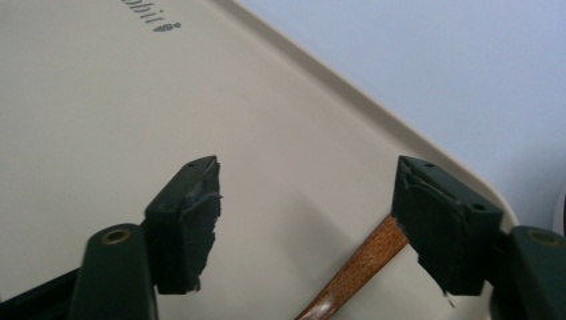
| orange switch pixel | no orange switch in this image |
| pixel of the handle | 354,271 |
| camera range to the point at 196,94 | 18.2cm |
